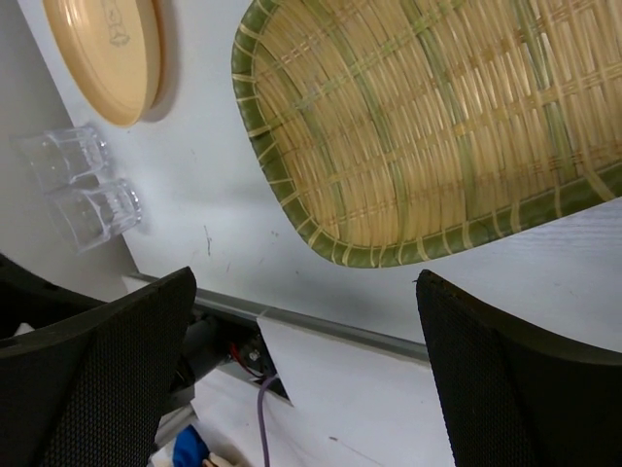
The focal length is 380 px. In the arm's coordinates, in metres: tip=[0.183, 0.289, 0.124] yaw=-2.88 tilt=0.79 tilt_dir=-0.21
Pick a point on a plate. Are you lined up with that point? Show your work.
Plate: pixel (107, 38)
Where the gripper would land if lowered straight down: (424, 200)
Error right in the picture ≈ -0.367 m
Error up in the picture ≈ 0.063 m
Picture right, in the arm's axes = (cos(yaw), sin(yaw)) = (cos(-2.88), sin(-2.88)) = (-0.966, -0.259)
Picture up, in the arm's axes = (-sin(yaw), cos(yaw)) = (0.259, -0.966)
Move = error right · picture right + error up · picture up = -0.367 · (-0.966, -0.259) + 0.063 · (0.259, -0.966) = (0.371, 0.034) m
New position = tip + move = (0.183, 0.289) + (0.371, 0.034) = (0.554, 0.323) m
Length of the move = √(0.371² + 0.034²) = 0.373 m
Lined up (within 0.02 m)? 0.373 ≥ 0.02, so no
